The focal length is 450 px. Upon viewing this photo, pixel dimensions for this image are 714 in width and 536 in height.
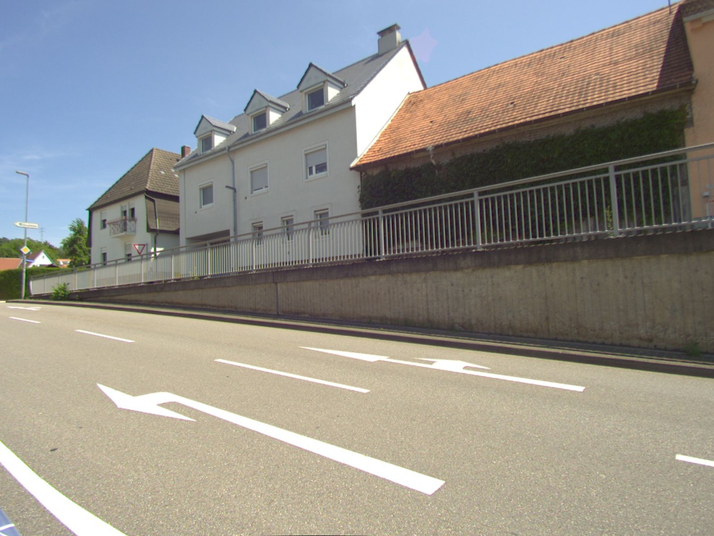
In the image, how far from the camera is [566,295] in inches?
333

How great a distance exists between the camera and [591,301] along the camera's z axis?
8227 mm

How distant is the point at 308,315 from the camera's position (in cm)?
1238

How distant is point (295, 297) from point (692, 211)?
11.2 meters

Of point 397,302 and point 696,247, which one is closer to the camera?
point 696,247

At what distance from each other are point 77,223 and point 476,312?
46868 millimetres

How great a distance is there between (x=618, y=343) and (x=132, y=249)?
27766 millimetres

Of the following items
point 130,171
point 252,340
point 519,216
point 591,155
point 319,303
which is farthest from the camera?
point 130,171

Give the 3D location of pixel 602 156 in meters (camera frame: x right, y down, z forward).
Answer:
(7.46, -3.32, 14.22)

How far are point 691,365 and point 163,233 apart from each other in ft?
95.6

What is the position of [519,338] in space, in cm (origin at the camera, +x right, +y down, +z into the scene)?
(313, 133, 892)

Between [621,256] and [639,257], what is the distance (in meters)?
0.25

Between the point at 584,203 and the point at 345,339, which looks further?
the point at 584,203

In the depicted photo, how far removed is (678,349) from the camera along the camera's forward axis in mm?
7494

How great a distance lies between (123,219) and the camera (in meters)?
29.3

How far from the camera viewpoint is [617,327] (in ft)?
26.1

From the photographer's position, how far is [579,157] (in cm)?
1451

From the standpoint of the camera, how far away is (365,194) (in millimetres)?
18767

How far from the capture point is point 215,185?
25.2m

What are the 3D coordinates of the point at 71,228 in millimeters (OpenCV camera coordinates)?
(-29727, -4025, 44064)

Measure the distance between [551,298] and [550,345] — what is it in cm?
86

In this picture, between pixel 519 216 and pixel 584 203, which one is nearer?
pixel 584 203

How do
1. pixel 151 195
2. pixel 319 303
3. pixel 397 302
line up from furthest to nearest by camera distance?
pixel 151 195
pixel 319 303
pixel 397 302
